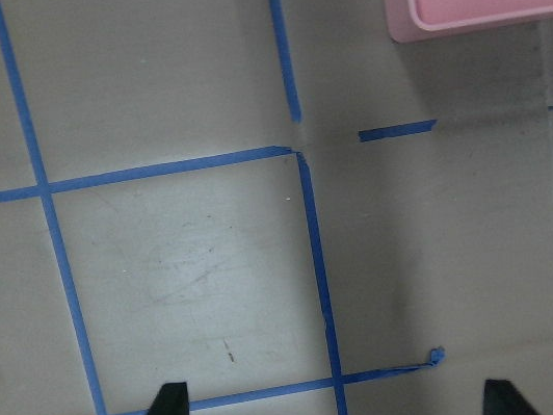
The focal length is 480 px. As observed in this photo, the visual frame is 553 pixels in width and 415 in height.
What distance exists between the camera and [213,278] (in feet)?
1.544

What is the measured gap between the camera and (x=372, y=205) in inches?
18.11

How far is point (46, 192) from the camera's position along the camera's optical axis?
0.456 m

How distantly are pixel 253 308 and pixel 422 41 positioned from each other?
299mm

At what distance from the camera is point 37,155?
450 mm

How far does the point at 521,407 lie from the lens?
0.121m

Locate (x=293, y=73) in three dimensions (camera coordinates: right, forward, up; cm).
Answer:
(1.6, 44.0, 12.2)

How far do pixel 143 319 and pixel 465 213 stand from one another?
0.330 metres

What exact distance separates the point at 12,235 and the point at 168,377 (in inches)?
7.89

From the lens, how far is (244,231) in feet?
1.520

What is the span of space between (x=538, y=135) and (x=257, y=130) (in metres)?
0.269

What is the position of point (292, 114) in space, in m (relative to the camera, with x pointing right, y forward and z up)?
(0.015, 0.446, 0.085)

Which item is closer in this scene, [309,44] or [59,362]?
[309,44]

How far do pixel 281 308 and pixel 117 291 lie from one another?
0.158 m

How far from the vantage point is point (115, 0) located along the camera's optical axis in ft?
1.409

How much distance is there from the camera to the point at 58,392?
0.488 metres

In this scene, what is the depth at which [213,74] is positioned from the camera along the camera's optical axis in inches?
17.32

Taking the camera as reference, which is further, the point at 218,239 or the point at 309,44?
the point at 218,239

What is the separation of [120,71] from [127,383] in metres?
0.301

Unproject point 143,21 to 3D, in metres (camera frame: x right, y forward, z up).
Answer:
(-0.116, 0.432, 0.164)
